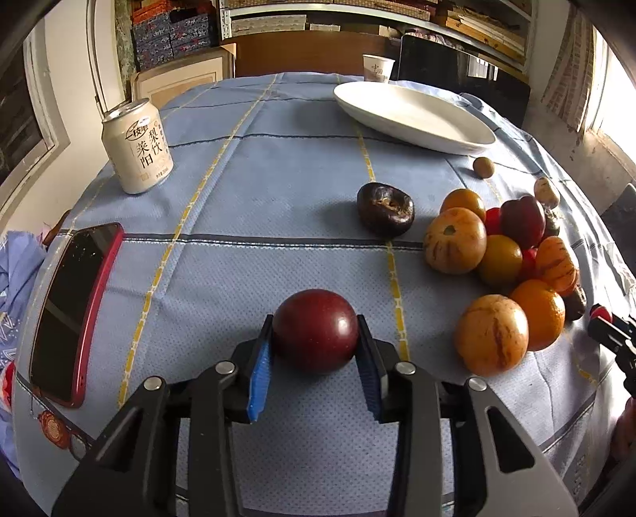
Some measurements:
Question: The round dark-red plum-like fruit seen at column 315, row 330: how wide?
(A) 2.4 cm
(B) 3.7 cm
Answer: (B) 3.7 cm

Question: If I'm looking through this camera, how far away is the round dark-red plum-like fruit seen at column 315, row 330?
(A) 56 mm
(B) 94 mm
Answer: (B) 94 mm

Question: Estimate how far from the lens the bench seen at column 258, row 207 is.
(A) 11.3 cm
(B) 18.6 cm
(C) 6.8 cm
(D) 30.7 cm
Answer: (B) 18.6 cm

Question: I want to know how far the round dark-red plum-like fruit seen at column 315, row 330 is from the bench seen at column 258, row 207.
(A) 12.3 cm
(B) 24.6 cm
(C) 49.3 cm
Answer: (A) 12.3 cm

